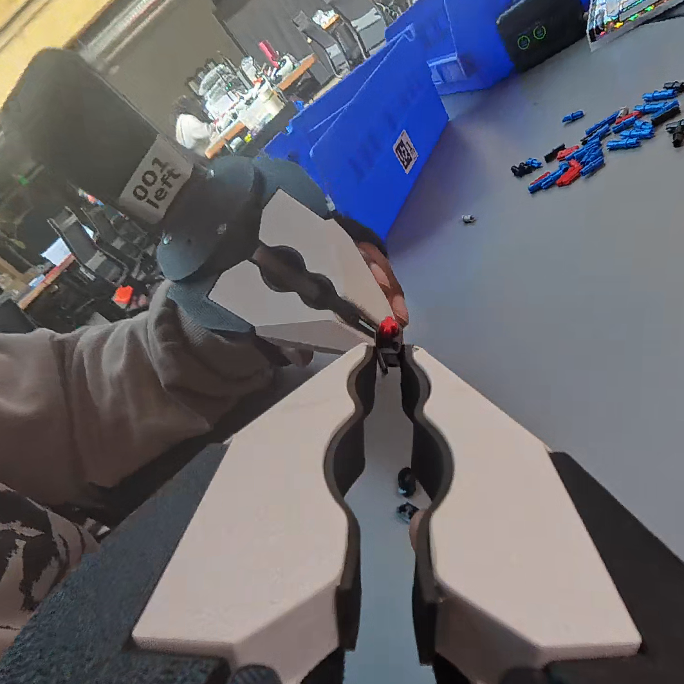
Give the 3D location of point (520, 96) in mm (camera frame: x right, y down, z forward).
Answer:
(183, -241, 534)

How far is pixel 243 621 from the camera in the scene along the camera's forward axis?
0.064 metres

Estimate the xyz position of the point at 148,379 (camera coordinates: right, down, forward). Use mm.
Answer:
(-141, 32, 404)

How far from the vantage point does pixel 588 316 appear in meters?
0.239

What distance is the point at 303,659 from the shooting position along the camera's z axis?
67 mm

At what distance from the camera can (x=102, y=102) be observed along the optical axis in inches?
9.50

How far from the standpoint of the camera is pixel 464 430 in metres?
0.097

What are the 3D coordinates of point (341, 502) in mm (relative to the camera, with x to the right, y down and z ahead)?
(0, 27, 82)

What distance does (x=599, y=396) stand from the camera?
0.201 metres

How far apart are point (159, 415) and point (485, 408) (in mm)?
347

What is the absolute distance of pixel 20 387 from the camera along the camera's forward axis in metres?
0.408

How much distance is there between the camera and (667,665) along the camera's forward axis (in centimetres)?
5.4

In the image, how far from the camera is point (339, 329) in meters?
0.209
